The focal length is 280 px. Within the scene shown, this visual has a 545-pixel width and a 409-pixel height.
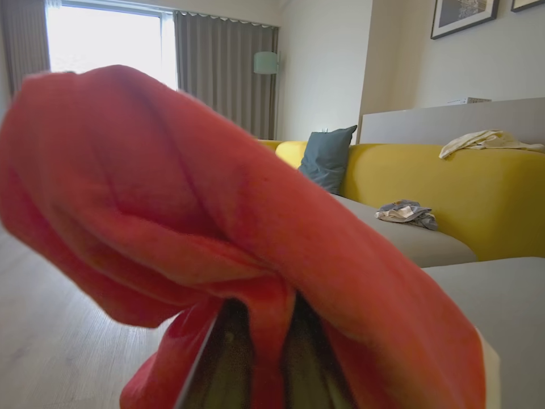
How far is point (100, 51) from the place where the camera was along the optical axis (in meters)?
3.005

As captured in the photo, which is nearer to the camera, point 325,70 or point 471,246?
point 471,246

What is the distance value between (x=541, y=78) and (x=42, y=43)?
3.942 m

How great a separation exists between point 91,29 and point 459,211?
3.779 m

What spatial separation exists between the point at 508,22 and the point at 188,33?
9.883 ft

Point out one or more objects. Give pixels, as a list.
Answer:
- red clothing [187, 199]

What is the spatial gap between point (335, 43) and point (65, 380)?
2649 millimetres

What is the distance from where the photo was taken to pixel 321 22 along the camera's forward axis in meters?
2.529

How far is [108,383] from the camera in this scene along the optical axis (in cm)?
73.2

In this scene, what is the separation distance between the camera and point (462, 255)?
0.863 meters

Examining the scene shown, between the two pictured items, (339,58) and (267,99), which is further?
(267,99)

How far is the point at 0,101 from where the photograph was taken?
2.492m

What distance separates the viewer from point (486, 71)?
1461 mm

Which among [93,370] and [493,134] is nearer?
[93,370]

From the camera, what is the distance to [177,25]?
3131mm

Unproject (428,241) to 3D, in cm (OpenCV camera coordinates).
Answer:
(48.7, 11.7, 88.3)

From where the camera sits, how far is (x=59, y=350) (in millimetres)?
827

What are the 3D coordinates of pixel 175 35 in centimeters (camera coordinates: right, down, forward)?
(-111.4, -193.4, 314.4)
